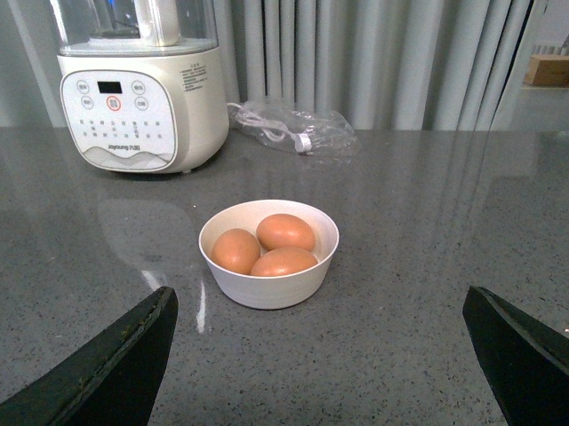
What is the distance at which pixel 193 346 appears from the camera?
256 millimetres

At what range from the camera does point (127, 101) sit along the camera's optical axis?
1.421 feet

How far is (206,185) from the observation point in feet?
1.605

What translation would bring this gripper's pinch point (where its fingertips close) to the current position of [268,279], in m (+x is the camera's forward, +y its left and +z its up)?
(0.154, 0.020, -0.022)

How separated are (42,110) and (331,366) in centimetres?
81.6

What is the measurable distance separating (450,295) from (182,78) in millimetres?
387

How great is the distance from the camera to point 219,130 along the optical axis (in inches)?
21.19

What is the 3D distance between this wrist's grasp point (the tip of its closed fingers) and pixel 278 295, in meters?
0.174

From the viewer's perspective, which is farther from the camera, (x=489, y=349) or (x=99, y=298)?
(x=99, y=298)

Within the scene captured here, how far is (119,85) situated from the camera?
425mm

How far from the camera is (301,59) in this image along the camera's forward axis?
649 millimetres

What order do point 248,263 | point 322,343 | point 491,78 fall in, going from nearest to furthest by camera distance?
point 322,343, point 248,263, point 491,78

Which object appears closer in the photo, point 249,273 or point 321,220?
point 249,273

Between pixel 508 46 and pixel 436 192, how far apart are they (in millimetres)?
360

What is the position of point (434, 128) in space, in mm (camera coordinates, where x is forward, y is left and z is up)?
(717, -303, 182)

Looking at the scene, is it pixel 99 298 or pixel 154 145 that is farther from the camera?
pixel 154 145

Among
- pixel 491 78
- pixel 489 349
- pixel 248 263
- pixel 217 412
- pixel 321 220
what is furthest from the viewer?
pixel 491 78

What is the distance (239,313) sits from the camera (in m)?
0.284

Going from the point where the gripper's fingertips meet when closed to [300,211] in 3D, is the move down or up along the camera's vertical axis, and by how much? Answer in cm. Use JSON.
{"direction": "up", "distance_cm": 2.8}

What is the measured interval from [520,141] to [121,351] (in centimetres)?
75.6

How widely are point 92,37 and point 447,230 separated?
51.1 cm

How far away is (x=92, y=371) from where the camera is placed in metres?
0.068

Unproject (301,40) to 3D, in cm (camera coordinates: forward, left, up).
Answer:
(63.0, -3.0, 31.8)

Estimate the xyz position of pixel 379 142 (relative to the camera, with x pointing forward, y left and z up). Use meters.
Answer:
(0.650, -0.173, 0.138)

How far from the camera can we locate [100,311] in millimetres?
286

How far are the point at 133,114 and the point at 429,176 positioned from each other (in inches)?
16.30

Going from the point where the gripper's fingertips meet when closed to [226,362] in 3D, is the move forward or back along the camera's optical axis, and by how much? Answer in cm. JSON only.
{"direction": "forward", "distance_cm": 14.3}
